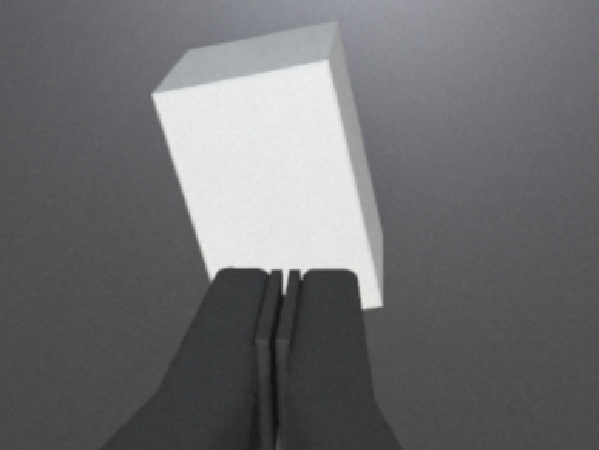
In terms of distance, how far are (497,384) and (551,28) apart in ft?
0.36

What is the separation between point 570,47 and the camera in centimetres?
21.2

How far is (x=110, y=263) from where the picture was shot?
0.825 feet

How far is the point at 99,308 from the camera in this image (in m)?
0.26

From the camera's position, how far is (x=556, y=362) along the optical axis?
0.25 metres

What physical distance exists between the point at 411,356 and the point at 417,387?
12 mm

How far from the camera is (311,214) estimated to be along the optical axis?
0.641 feet

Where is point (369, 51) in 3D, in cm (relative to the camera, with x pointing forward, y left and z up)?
(21.7, -1.8, 4.4)

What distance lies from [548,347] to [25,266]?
15.6 cm

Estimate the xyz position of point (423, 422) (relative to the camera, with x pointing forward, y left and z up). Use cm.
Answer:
(26.7, -3.9, -6.2)

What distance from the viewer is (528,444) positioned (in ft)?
0.88

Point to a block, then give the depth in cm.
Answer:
[274,156], 19.0 cm

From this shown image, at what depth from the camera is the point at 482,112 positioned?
22.1cm

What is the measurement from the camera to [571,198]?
230 millimetres
